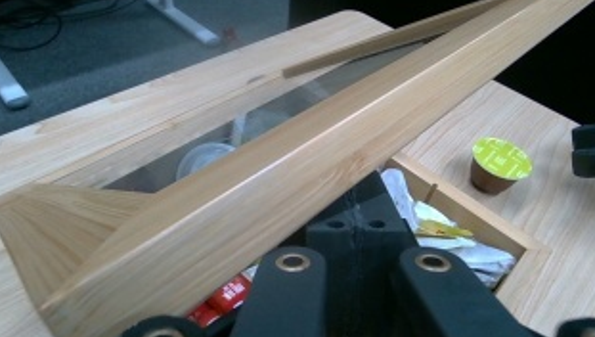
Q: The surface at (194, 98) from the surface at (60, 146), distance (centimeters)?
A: about 13.5 centimeters
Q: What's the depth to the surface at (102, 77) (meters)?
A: about 1.524 meters
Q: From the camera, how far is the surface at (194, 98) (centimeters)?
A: about 43.6 centimeters
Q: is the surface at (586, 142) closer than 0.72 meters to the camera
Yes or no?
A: yes
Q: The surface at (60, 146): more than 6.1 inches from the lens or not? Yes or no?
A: yes
